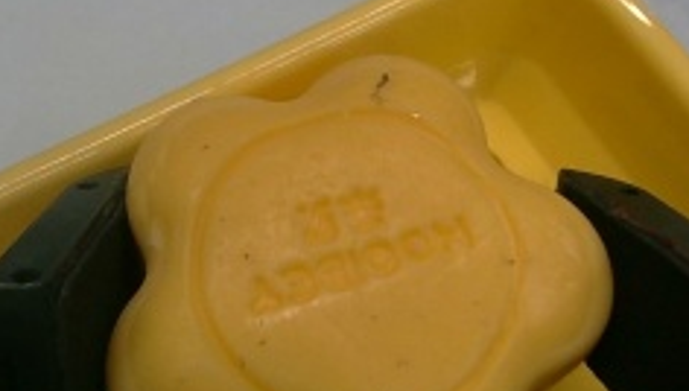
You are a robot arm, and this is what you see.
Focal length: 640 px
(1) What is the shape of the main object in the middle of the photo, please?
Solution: It is shaped like a flower with rounded lobes.
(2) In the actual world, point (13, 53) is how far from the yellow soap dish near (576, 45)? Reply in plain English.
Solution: The Euclidean distance from point (13, 53) to the yellow soap dish near (576, 45) measures 4.8 inches.
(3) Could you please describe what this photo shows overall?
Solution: A yellow, scalloped object that looks like a bar of soap, with faint stamped lettering and a few dark specks, sits between two dark gripper fingers. Behind and around it is a glossy yellow tray with raised edges. A plain grey surface is visible beyond the tray.
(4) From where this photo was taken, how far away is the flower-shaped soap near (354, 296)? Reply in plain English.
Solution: The flower-shaped soap near (354, 296) lies at roughly 2.4 inches from the camera.
